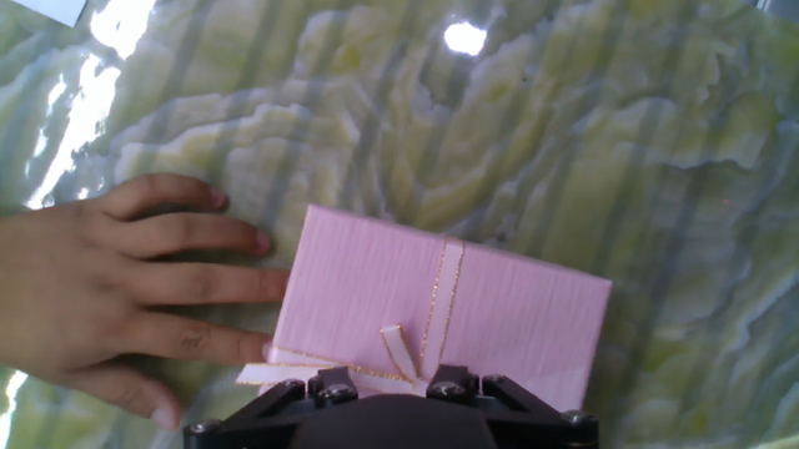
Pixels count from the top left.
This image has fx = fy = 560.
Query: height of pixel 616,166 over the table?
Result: 0.0 cm
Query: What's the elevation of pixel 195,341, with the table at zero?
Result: 4.4 cm
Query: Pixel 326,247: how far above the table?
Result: 8.2 cm
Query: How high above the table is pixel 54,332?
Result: 6.2 cm
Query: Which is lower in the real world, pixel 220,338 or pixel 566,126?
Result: pixel 566,126
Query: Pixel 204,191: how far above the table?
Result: 1.5 cm
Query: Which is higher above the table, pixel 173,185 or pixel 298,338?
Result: pixel 298,338
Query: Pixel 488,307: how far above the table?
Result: 10.4 cm
